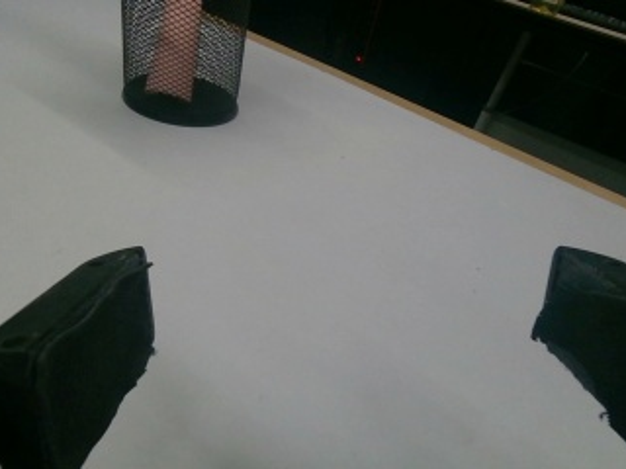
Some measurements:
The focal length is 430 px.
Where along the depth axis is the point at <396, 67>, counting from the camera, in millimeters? 1827 millimeters
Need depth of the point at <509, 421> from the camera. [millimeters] 164 millimeters
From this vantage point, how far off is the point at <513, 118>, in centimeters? 158.8 centimeters
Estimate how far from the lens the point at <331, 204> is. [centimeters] 25.9 centimeters
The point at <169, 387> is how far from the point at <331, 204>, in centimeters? 14.8 centimeters
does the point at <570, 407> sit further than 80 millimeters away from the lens Yes
